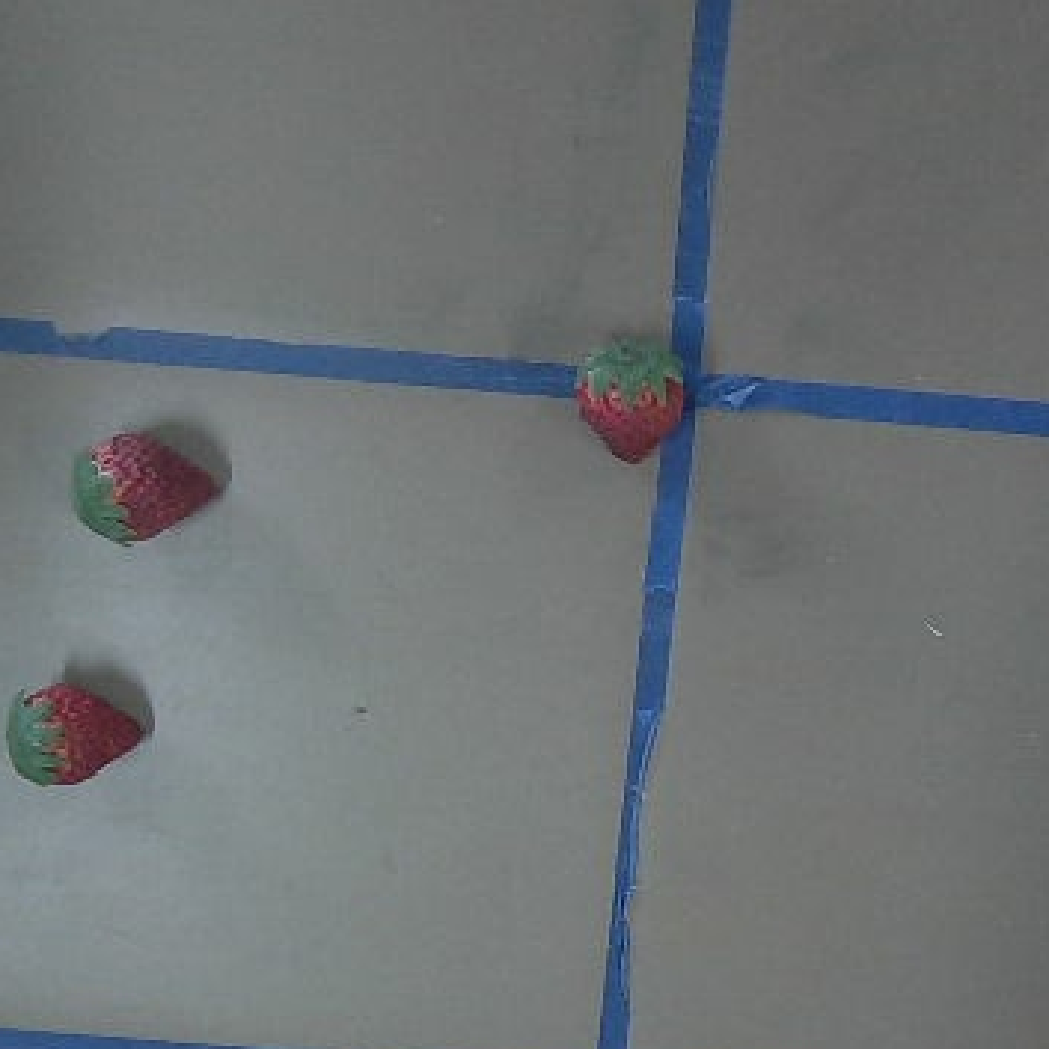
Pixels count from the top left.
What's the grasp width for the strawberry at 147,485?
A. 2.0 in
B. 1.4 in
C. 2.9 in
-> B
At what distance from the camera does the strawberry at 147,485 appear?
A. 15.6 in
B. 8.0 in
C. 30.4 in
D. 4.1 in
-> A
